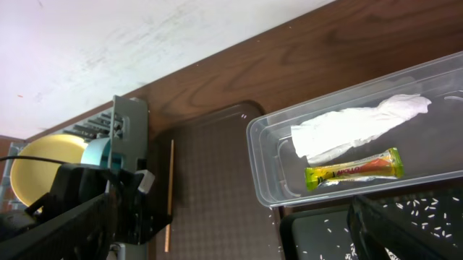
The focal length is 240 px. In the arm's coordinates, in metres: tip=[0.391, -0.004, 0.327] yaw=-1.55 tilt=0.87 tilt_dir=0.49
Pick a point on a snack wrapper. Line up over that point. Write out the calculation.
Snack wrapper: pixel (381, 166)
Spot straight below the gripper: (328, 210)
Gap right in the image ≈ 0.081 m
Gap up in the image ≈ 0.059 m
Image right, in the arm's axes = (cos(yaw), sin(yaw)) = (cos(-1.55), sin(-1.55)) = (0.021, -1.000)
Image up, in the arm's axes = (-sin(yaw), cos(yaw)) = (1.000, 0.021)
Move = gap right * image right + gap up * image up = 0.081 * (0.021, -1.000) + 0.059 * (1.000, 0.021) = (0.061, -0.080) m
Goal = tip + move = (0.391, -0.004) + (0.061, -0.080) = (0.452, -0.084) m
Length of the move = sqrt(0.061^2 + (-0.080)^2) = 0.101 m
Already lined up (within 0.02 m)? 0.101 >= 0.02, so no
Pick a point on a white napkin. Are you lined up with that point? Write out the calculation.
White napkin: pixel (341, 130)
Spot straight below the gripper: (328, 210)
Gap right in the image ≈ 0.037 m
Gap up in the image ≈ 0.118 m
Image right, in the arm's axes = (cos(yaw), sin(yaw)) = (cos(-1.55), sin(-1.55)) = (0.021, -1.000)
Image up, in the arm's axes = (-sin(yaw), cos(yaw)) = (1.000, 0.021)
Move = gap right * image right + gap up * image up = 0.037 * (0.021, -1.000) + 0.118 * (1.000, 0.021) = (0.119, -0.035) m
Goal = tip + move = (0.391, -0.004) + (0.119, -0.035) = (0.510, -0.039) m
Length of the move = sqrt(0.119^2 + (-0.035)^2) = 0.124 m
Lined up (within 0.02 m)? 0.124 >= 0.02, so no
